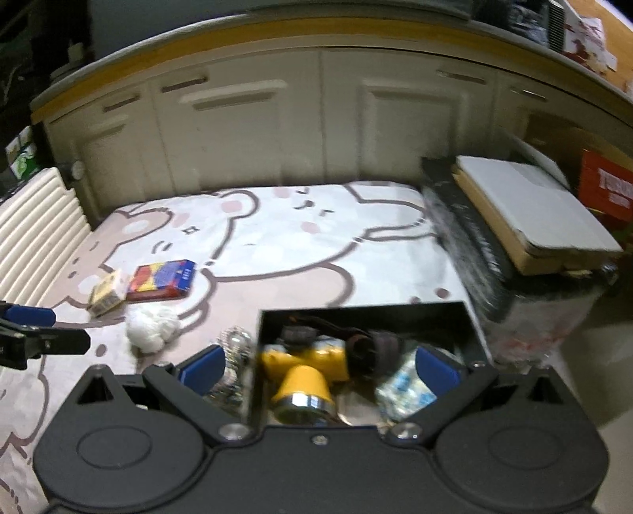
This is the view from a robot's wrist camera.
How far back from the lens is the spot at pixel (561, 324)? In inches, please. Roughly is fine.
The depth is 13 inches.
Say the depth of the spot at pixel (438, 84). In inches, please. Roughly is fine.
The spot at pixel (438, 84) sits about 17 inches away.
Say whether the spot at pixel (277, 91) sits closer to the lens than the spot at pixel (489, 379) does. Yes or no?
No
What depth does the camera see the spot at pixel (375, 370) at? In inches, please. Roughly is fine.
Roughly 10 inches from the viewpoint.
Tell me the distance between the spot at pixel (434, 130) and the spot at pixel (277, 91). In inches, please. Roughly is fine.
Somewhere around 12 inches.
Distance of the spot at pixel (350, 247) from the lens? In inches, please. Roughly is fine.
The depth is 17 inches.
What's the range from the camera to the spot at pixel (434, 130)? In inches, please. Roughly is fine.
About 20 inches.
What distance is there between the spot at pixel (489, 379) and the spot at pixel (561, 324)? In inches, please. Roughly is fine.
15 inches or so.
